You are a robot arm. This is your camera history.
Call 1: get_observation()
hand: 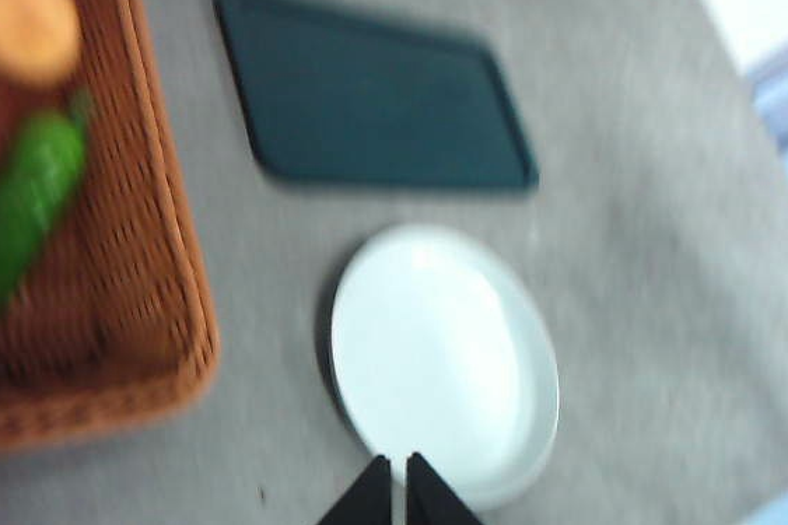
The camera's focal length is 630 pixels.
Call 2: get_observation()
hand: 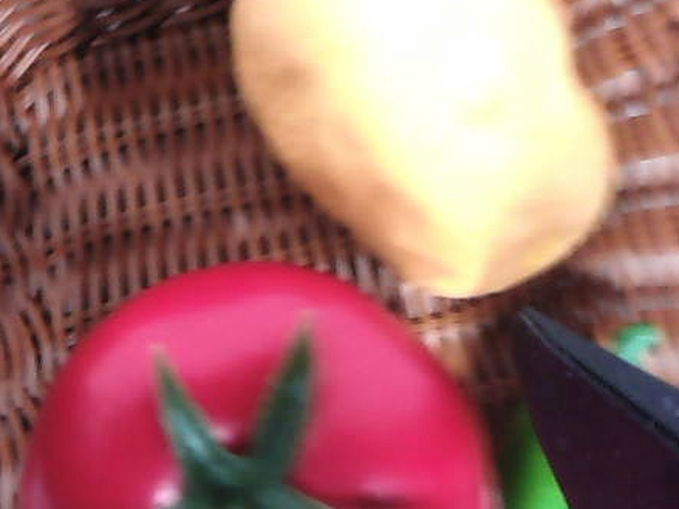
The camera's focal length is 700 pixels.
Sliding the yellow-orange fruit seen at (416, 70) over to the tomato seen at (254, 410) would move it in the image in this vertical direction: down.
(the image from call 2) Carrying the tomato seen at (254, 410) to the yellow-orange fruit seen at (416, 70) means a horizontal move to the right in the frame.
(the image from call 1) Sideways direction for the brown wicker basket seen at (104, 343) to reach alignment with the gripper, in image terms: right.
